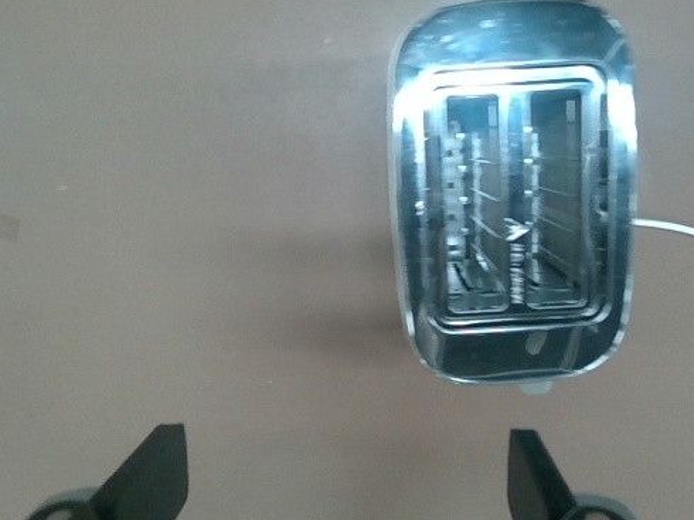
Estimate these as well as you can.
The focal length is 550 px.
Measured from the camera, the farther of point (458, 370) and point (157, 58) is point (157, 58).
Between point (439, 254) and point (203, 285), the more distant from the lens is point (203, 285).
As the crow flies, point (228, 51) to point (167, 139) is 10.2 cm.
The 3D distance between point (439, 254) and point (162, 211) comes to 31.2 cm.
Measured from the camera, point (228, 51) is 51.4 cm away.
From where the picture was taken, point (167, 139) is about 53.5 cm away.
